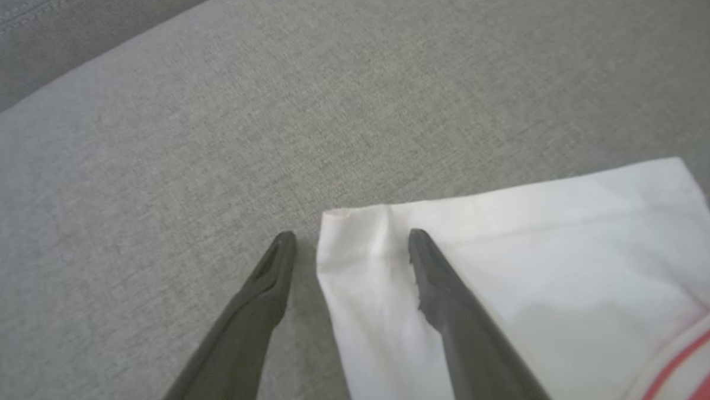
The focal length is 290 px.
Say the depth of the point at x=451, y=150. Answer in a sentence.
The point at x=451, y=150 sits about 11.4 centimetres away.
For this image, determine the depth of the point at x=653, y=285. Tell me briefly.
About 9.1 centimetres from the camera.
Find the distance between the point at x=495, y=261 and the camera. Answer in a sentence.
That's 9.9 centimetres.
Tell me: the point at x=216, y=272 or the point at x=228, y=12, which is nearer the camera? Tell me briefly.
Closer: the point at x=216, y=272
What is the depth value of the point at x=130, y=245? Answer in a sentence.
It's about 10.5 centimetres away.
